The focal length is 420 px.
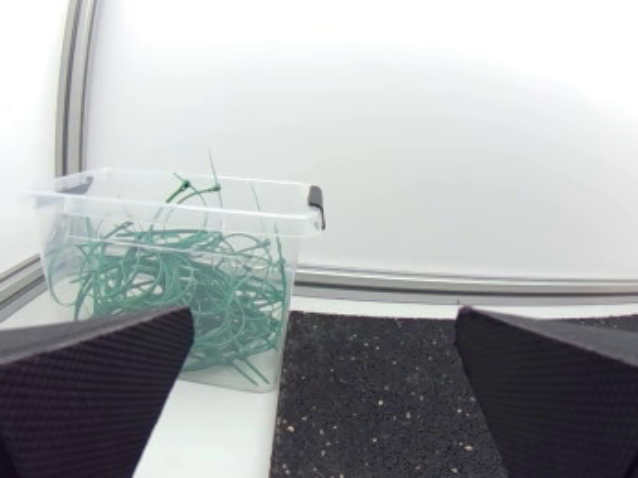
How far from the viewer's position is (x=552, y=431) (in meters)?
0.05

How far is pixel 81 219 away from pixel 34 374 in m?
0.32

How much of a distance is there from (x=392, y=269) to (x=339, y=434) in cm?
37.4

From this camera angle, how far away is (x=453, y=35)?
55.8 cm

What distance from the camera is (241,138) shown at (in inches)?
23.63

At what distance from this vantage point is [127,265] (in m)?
0.33

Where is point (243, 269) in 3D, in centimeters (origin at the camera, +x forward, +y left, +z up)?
(32.7, 6.0, -2.4)

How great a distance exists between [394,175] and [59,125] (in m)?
0.53

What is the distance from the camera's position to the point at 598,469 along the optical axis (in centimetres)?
4.2

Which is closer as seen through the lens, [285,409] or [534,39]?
[285,409]

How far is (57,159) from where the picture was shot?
1.806 feet

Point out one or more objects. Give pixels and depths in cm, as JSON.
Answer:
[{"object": "bin", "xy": [179, 276], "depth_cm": 33.2}]

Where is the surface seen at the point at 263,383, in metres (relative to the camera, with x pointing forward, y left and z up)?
(0.372, 0.051, -0.136)

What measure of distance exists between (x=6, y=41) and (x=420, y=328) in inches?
25.49

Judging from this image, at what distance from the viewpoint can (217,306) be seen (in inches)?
13.44

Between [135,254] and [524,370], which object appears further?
[135,254]

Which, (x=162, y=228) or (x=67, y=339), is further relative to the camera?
(x=162, y=228)

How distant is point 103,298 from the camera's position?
1.136 ft
